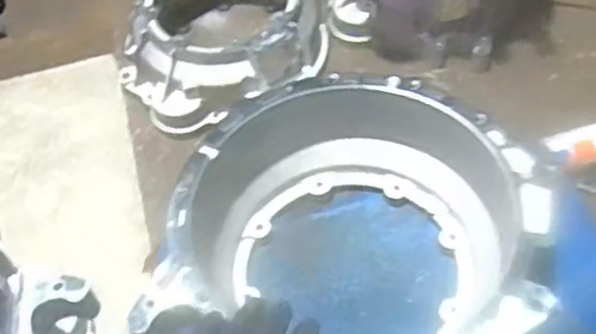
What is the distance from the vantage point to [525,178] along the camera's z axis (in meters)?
0.676

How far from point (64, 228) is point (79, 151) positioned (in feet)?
0.442

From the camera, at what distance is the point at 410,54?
1221mm

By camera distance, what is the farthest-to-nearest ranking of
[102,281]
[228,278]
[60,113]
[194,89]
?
[60,113]
[194,89]
[102,281]
[228,278]

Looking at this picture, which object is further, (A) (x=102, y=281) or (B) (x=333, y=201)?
(A) (x=102, y=281)

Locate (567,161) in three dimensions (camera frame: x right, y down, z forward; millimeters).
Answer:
(361, -8, 1022)

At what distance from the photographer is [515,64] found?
1195 millimetres

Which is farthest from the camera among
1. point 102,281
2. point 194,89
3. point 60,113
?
point 60,113

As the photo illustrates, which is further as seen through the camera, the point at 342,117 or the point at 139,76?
the point at 139,76

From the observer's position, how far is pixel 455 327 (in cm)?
69.2

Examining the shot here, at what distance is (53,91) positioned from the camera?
1.246 metres

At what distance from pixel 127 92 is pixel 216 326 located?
72.7 cm

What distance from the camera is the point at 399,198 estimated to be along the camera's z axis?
802 millimetres

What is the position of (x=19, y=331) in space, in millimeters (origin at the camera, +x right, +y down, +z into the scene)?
(-245, 145, 665)

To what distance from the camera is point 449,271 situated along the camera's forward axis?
75.9 centimetres

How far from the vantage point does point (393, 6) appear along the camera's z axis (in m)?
1.197

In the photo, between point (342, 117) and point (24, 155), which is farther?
point (24, 155)

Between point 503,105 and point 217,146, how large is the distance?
576 millimetres

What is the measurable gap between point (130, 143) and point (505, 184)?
2.197 feet

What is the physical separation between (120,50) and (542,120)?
68.0 cm

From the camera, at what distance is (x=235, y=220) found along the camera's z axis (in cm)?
75.0

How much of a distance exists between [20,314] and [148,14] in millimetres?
589

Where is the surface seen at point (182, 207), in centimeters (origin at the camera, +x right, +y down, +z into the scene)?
(-10.4, 3.7, 68.4)
